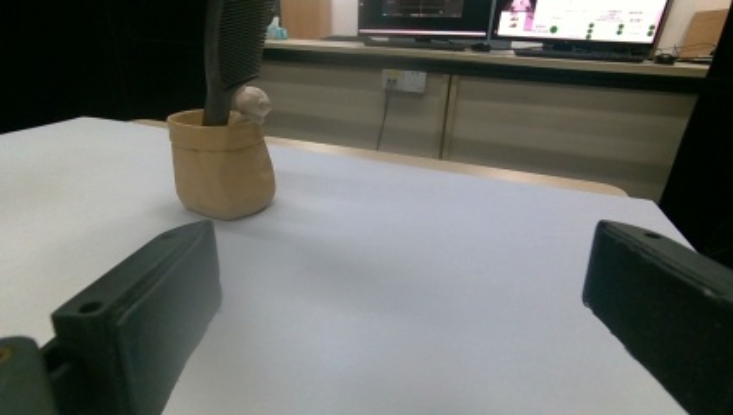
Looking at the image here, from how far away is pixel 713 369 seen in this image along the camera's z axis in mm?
61

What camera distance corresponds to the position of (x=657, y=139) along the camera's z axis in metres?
1.230

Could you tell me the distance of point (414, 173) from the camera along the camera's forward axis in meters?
0.424

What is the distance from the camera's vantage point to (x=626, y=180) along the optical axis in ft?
4.303

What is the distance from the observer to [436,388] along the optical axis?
0.173 meters

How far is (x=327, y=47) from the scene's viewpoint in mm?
1460

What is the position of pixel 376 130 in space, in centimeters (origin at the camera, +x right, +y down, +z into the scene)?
(4.2, -32.0, 158.0)

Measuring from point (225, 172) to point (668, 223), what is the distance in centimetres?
38.2

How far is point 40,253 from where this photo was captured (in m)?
0.259

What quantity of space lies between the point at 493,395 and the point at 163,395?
0.150 m

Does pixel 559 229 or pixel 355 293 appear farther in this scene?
pixel 559 229

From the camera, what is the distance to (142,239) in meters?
0.279

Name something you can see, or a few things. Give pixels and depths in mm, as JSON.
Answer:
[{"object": "small tan pouch", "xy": [222, 163], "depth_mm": 289}, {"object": "black comb", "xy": [232, 52], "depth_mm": 247}]

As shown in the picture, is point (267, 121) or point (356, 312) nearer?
point (356, 312)

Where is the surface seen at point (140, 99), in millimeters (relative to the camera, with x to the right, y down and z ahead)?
(-861, -411, 1427)

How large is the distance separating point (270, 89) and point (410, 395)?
1674 mm

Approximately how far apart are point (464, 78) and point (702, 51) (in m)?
0.945

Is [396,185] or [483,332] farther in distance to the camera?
[396,185]
